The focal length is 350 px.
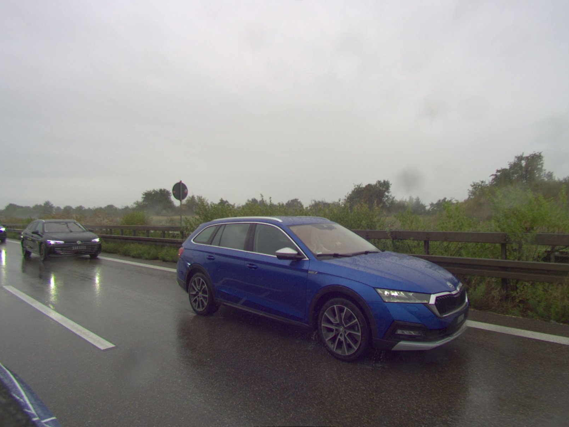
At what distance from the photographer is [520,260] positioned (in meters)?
5.62

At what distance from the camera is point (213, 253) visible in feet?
17.2

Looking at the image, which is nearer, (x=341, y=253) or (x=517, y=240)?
(x=341, y=253)

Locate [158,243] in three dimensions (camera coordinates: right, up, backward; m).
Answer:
(-4.75, -1.12, -13.72)

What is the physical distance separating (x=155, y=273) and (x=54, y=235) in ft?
19.4

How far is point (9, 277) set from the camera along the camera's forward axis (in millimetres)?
9985

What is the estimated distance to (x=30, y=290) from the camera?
25.9 ft

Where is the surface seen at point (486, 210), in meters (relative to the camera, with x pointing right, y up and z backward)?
(17.88, 0.25, -30.61)

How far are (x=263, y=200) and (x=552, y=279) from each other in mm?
7128

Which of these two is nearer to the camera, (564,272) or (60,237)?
(564,272)

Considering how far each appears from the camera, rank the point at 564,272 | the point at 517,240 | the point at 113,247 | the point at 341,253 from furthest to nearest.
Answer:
1. the point at 113,247
2. the point at 517,240
3. the point at 564,272
4. the point at 341,253

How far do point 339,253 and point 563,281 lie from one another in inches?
140

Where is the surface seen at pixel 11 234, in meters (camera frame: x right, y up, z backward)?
(-23.91, -1.78, -32.31)

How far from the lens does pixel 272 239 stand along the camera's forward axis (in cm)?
452

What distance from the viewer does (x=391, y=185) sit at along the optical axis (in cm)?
7686

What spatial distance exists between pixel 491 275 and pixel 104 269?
10601 mm

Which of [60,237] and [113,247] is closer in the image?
[60,237]

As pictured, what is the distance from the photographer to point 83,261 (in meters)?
13.7

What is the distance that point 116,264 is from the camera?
40.8 feet

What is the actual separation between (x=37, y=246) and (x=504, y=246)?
1496 centimetres

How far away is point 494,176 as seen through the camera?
65241mm

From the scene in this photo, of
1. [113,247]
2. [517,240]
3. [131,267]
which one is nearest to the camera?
[517,240]

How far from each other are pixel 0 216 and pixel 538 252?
51925 mm
